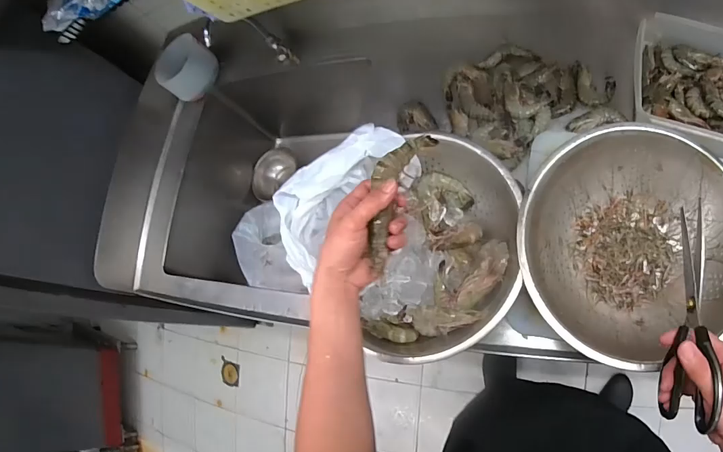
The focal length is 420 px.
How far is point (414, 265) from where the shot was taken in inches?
24.63

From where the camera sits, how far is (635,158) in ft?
1.67

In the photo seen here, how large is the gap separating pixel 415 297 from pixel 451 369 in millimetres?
963

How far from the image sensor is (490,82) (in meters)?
0.71

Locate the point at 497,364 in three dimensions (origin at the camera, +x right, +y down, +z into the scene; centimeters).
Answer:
(47.8, 49.9, 138.1)

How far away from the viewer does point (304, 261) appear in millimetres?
619

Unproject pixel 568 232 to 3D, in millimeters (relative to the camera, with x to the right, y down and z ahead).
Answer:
(308, 6, 570)

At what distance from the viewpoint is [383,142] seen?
1.965ft

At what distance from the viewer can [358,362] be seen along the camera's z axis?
454 mm

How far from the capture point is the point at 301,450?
0.41m

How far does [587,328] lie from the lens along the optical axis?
0.49 metres

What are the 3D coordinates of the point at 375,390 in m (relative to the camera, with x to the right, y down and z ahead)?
(0.034, 0.642, 1.564)

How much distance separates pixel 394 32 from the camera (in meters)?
0.83
